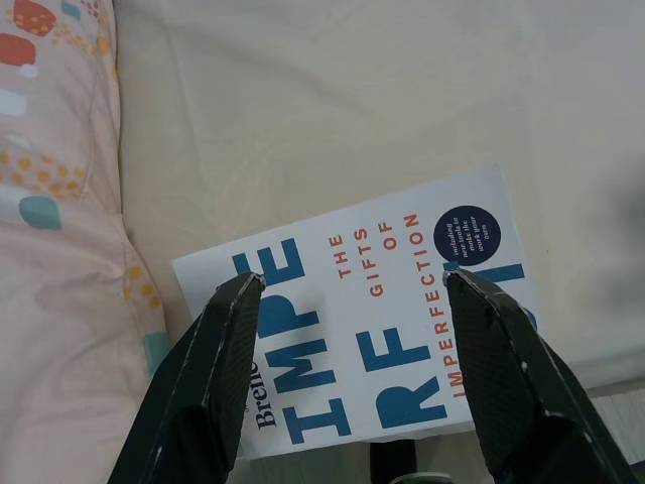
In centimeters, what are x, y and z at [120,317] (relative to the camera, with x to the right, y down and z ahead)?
(-13.5, 4.9, 26.8)

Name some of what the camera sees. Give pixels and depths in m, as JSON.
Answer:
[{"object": "white book", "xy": [374, 314], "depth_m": 0.249}]

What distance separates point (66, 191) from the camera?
26.6cm

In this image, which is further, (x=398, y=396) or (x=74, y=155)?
(x=74, y=155)

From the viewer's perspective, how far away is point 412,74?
0.314 meters

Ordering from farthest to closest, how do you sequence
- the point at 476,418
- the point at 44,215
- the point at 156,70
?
1. the point at 156,70
2. the point at 44,215
3. the point at 476,418

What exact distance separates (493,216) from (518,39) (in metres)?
0.166

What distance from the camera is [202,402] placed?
6.8 cm

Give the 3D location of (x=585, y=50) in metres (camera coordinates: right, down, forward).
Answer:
(0.181, -0.134, 0.294)

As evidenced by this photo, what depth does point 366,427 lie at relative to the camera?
0.839 feet

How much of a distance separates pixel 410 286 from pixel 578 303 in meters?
0.107

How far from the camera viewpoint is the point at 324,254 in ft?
0.823

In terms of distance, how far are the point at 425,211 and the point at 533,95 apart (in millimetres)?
136

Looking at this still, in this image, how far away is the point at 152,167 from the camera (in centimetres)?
33.8

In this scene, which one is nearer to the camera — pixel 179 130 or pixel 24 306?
pixel 24 306

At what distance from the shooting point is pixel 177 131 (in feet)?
1.130

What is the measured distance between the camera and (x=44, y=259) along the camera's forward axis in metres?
0.247

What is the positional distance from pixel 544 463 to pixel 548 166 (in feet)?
0.817
